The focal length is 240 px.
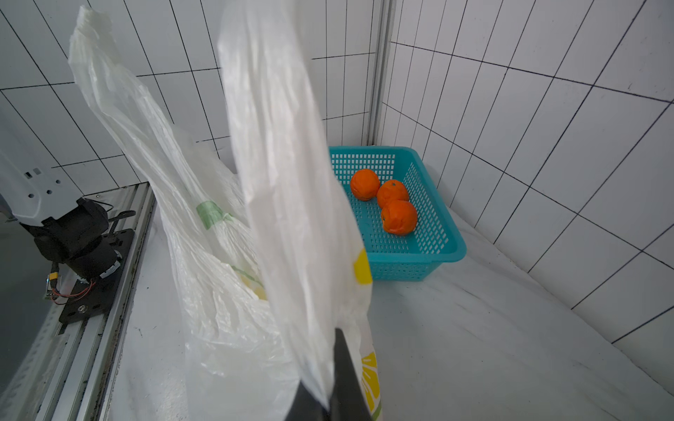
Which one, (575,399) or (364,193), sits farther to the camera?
(364,193)

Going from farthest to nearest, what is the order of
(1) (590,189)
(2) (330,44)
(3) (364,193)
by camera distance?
(2) (330,44), (3) (364,193), (1) (590,189)

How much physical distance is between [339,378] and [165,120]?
0.537 feet

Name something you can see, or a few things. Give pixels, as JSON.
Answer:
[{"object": "teal basket", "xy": [430, 251]}]

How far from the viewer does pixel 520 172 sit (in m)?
0.437

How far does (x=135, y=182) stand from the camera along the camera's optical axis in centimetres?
67.3

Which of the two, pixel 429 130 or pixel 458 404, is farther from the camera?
pixel 429 130

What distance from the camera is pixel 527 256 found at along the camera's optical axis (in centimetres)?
45.6

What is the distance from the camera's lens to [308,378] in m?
0.069

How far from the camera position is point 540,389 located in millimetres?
316

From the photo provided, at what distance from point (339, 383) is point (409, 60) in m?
0.745

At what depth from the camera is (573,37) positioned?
13.19 inches

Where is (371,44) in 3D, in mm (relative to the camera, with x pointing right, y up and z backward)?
(133, 464, -704)

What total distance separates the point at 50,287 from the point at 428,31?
35.58 inches

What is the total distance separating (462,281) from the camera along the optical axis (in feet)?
1.448

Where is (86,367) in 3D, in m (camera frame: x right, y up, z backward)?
(-0.356, -0.218, -0.347)

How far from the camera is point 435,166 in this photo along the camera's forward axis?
63.4 cm

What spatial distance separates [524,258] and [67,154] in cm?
105.6
